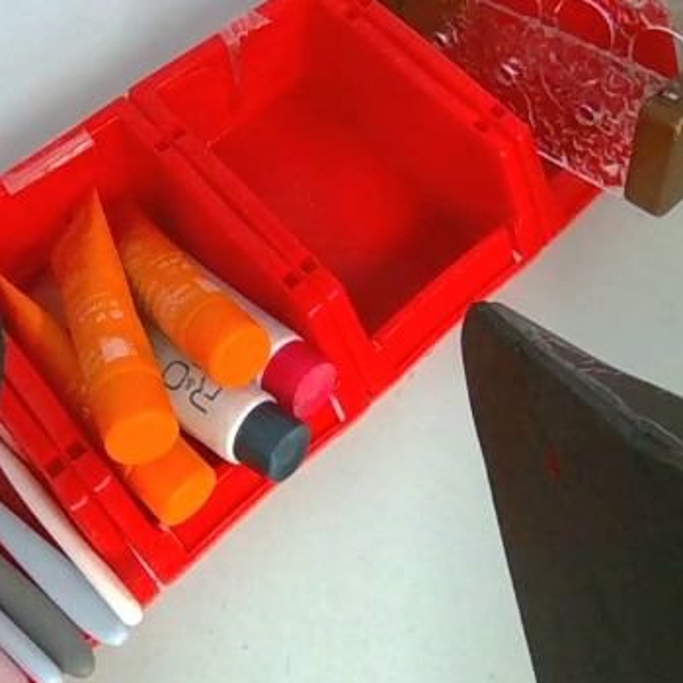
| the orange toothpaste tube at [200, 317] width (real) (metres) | 0.030 |
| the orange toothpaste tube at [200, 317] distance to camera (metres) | 0.339 |
